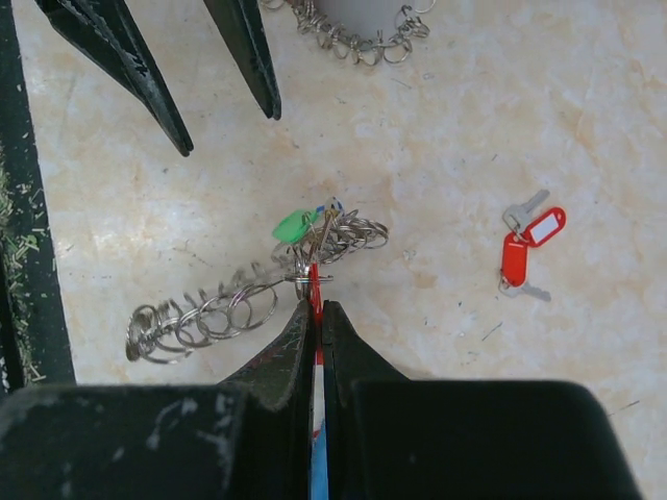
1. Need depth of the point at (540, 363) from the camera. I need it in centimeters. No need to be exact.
36 centimeters
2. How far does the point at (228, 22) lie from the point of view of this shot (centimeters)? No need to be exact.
15 centimeters
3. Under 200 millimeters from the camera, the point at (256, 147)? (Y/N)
N
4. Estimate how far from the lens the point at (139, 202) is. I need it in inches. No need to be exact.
12 inches
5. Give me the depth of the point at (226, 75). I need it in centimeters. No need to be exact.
32 centimeters
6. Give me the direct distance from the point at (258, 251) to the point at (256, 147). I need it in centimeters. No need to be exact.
8 centimeters
